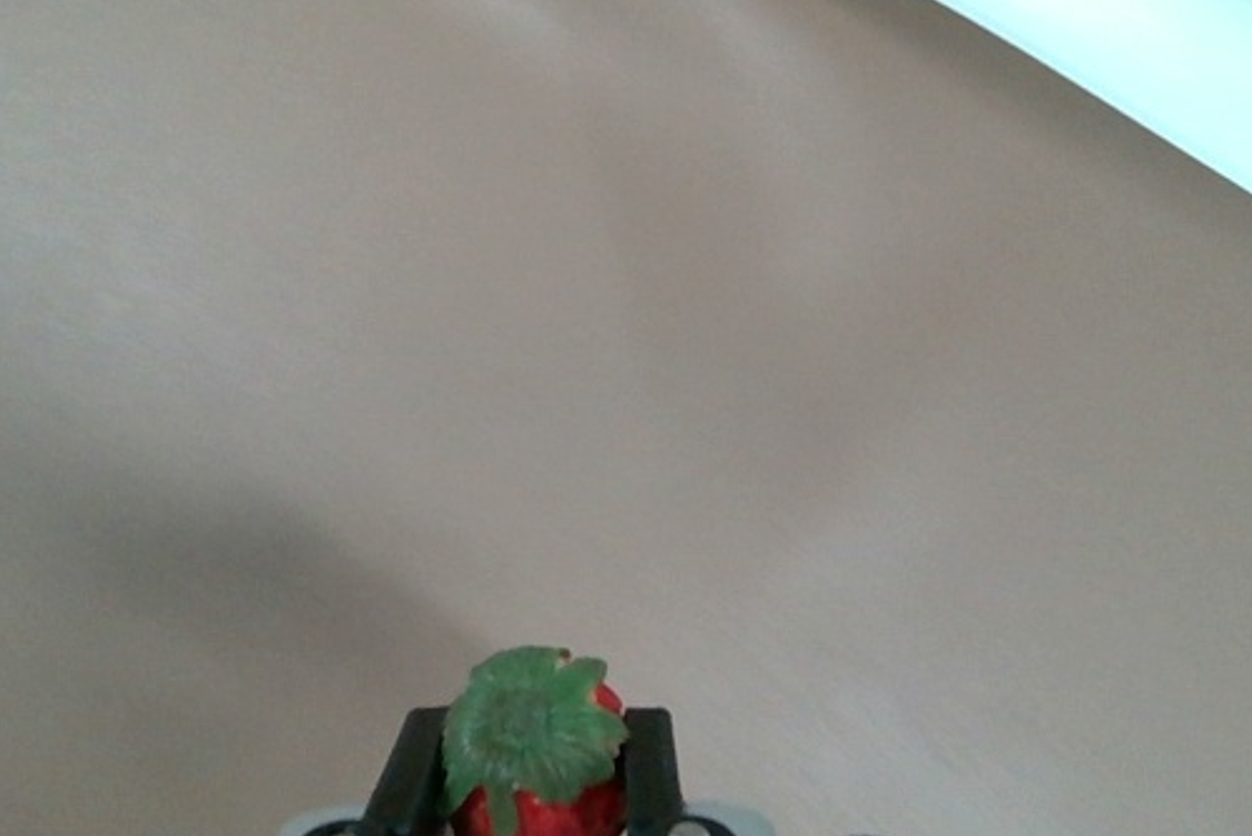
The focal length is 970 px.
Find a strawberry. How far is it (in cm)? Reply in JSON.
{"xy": [533, 739], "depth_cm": 13.8}
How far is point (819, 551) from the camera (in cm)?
33.9
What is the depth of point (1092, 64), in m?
0.36
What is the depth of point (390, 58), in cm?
36.8
